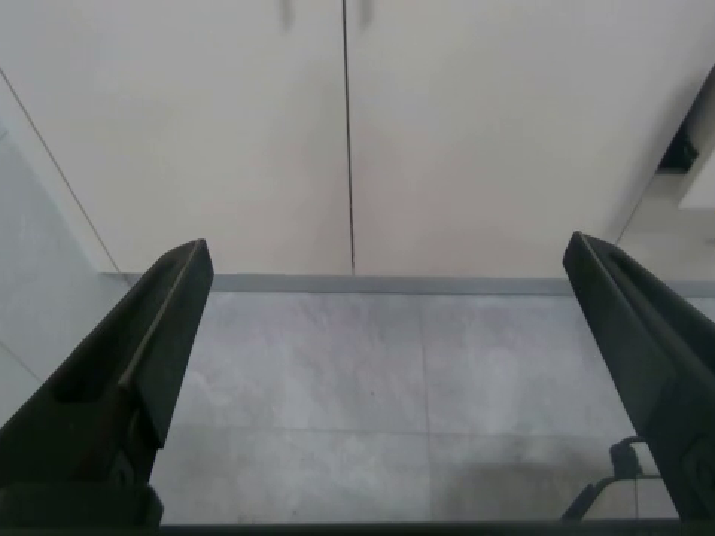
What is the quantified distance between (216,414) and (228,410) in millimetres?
21

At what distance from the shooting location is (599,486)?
70.9 centimetres

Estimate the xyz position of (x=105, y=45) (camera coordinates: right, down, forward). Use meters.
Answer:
(-0.289, -0.255, 0.549)

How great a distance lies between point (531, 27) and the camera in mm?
523

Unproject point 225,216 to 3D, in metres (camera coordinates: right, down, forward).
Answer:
(-0.203, -0.079, 0.747)

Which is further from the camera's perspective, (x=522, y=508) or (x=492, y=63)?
(x=522, y=508)

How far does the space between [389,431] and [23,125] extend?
0.696 metres

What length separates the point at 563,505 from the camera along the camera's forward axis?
2.340 feet

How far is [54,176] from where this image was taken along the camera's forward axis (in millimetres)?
698

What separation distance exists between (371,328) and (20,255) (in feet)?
1.906

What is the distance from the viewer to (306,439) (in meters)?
0.786

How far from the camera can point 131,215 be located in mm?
750

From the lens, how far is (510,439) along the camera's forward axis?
2.549 feet

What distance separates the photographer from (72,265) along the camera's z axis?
787 mm

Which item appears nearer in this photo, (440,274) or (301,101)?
(301,101)

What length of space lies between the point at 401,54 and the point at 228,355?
23.79 inches

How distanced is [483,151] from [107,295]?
708 mm

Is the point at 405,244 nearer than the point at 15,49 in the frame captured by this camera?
No

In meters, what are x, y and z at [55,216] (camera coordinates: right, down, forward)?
(-0.468, -0.080, 0.743)

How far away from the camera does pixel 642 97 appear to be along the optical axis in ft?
1.916

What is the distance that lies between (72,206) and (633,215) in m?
0.862
